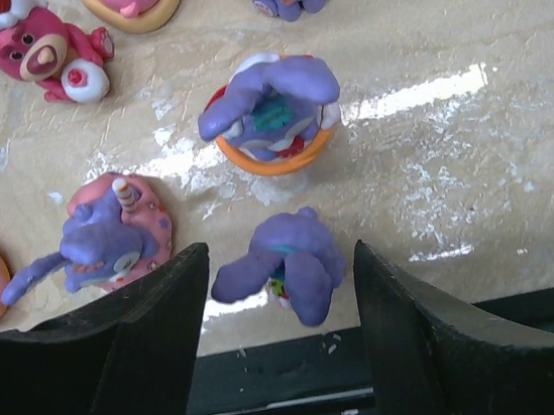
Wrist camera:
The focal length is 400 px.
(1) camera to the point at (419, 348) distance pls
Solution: 3.1 in
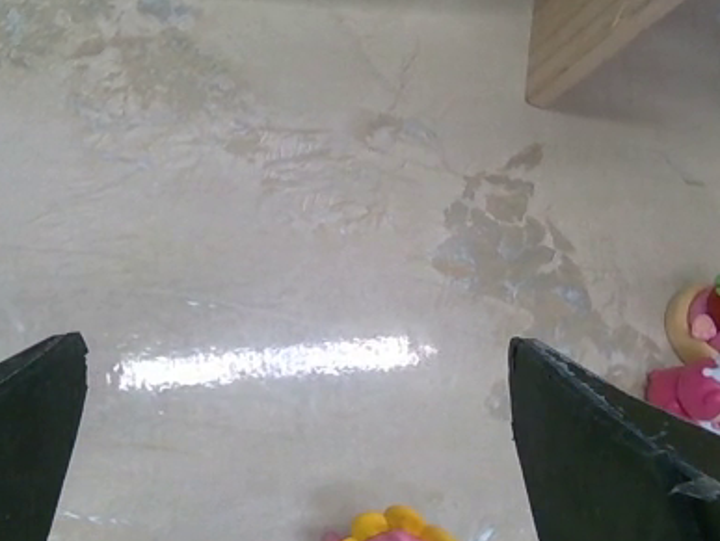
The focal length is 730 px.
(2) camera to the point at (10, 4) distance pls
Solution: 13.9 in
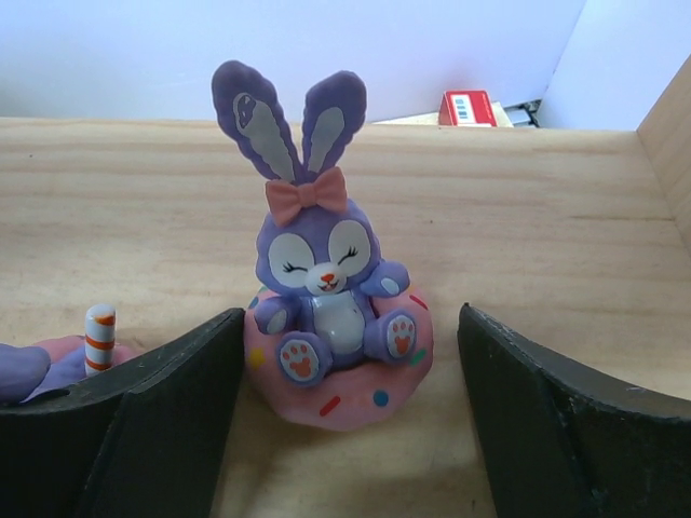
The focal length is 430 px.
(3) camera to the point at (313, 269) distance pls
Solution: 4.8 in
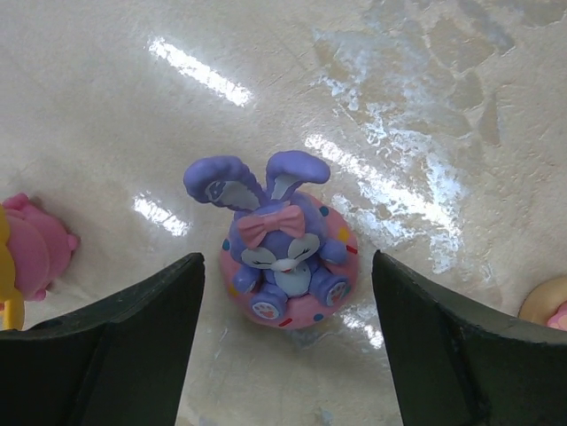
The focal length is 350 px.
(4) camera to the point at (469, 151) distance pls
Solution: 6.5 in
